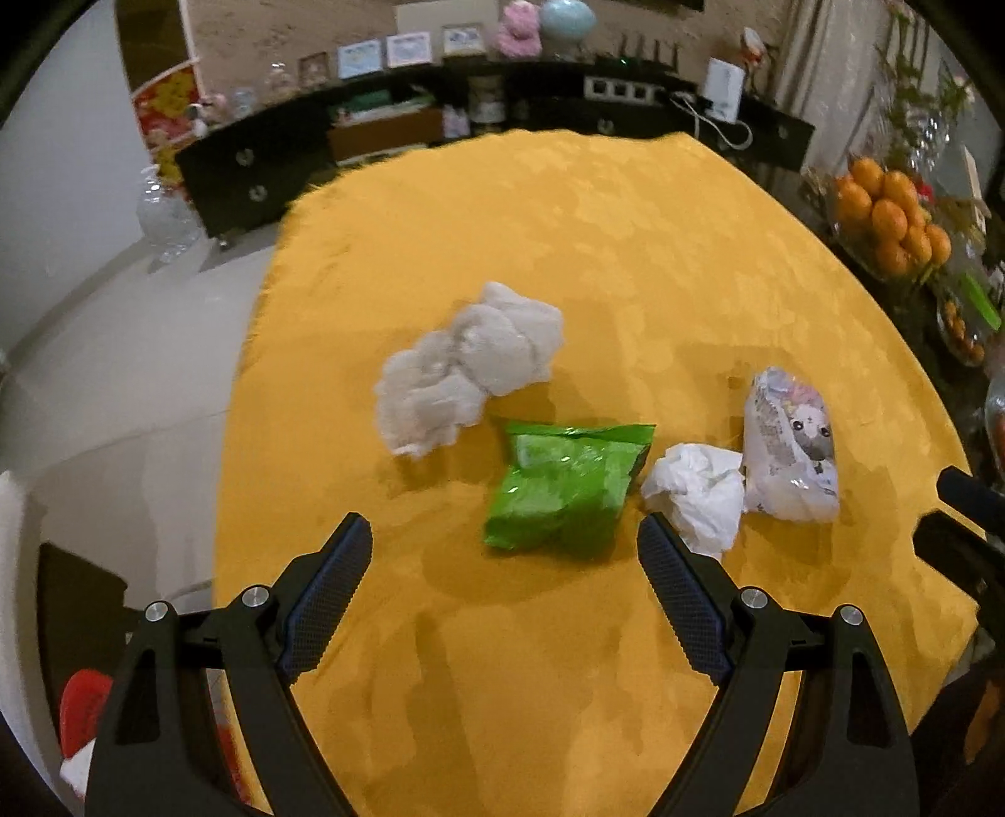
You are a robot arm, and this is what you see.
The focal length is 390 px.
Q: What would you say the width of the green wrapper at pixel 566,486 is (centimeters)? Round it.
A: Maybe 5 cm.
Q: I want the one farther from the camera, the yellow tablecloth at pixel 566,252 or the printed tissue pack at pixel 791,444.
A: The yellow tablecloth is further away.
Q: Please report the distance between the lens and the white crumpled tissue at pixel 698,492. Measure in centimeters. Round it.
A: 13 cm from the camera.
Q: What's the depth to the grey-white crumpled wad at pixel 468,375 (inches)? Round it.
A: Roughly 6 in from the viewpoint.
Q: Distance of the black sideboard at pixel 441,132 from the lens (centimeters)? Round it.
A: About 96 cm from the camera.
